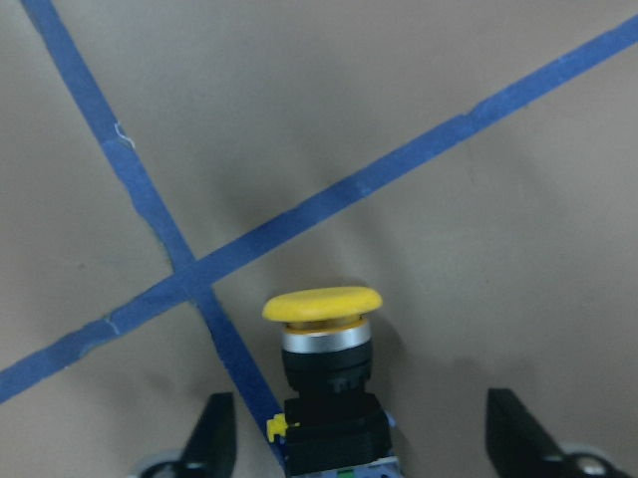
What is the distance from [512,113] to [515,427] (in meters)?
0.120

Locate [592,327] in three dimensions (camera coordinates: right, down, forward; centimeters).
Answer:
(10.5, 3.4, 18.0)

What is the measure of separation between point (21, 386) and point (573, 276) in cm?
21.0

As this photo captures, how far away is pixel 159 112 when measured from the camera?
175mm

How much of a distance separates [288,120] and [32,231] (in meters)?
0.103

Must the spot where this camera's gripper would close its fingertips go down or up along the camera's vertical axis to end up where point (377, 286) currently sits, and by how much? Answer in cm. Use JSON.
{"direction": "up", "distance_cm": 4.0}

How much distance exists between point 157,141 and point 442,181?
11.0 centimetres

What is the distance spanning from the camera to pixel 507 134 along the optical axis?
0.184m

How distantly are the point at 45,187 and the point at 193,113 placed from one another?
6.1 cm

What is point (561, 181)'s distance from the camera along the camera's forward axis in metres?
0.184

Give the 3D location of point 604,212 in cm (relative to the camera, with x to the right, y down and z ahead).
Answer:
(11.3, -1.1, 18.4)

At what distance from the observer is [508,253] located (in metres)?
0.180

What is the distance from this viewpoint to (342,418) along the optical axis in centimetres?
14.1

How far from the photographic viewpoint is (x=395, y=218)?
0.584 ft

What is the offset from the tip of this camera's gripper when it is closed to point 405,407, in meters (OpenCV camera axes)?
(0.019, 0.005, 0.013)

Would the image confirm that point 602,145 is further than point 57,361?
Yes

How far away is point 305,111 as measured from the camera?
0.179m

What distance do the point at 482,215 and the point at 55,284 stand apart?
0.532 ft

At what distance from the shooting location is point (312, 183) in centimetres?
17.7

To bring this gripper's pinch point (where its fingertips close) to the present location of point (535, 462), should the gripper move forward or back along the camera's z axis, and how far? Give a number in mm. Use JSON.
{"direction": "back", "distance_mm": 45}

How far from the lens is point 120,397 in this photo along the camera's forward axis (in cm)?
16.6

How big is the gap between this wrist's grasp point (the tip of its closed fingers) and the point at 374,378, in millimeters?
16

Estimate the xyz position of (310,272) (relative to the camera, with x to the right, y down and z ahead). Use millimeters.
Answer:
(-4, 12, 174)
